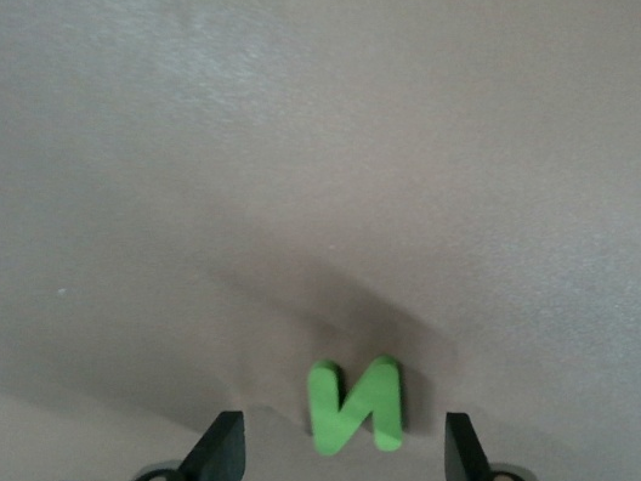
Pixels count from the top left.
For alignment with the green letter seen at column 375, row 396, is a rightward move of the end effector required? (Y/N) Y
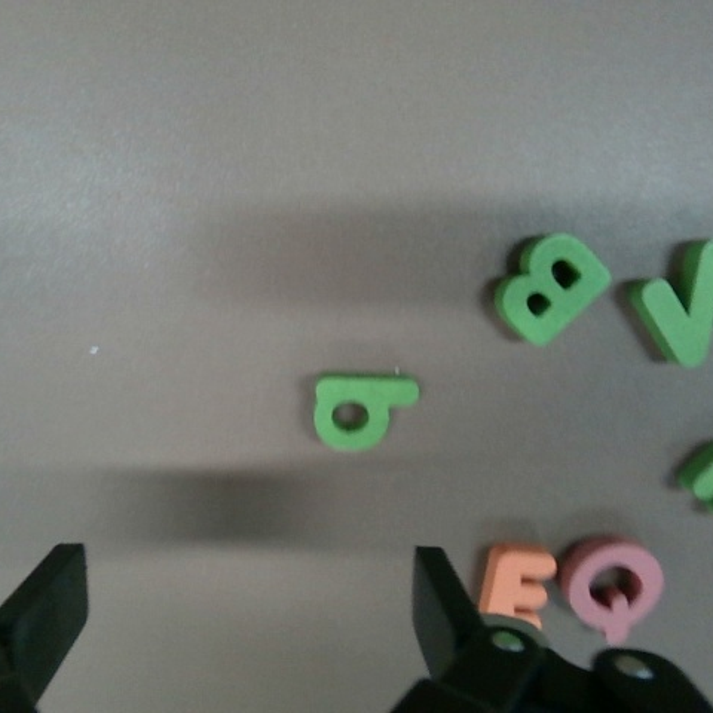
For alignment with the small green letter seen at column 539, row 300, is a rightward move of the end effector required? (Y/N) Y
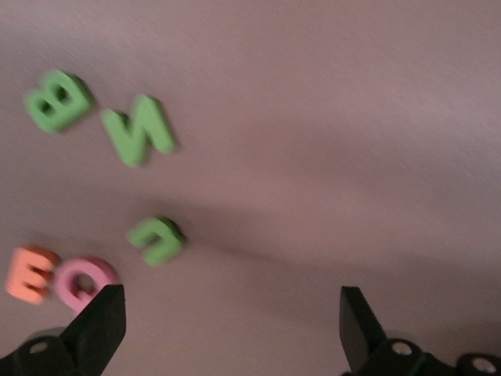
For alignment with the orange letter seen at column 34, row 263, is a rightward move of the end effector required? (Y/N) N
